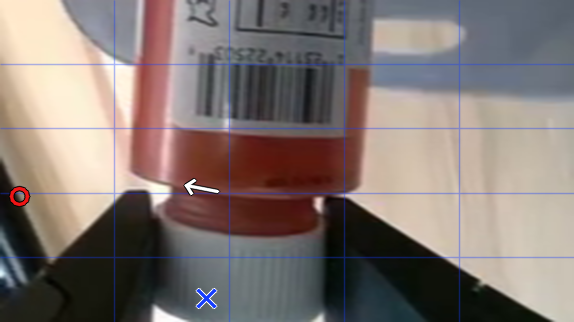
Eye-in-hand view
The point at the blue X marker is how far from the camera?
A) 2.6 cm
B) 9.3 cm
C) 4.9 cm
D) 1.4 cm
B)
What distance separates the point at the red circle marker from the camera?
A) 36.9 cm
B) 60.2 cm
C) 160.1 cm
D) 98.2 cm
A)
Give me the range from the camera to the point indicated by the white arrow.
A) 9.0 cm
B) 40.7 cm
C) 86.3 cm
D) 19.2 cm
A)
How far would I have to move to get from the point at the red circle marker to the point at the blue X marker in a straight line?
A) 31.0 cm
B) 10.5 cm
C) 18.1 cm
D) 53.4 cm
A)
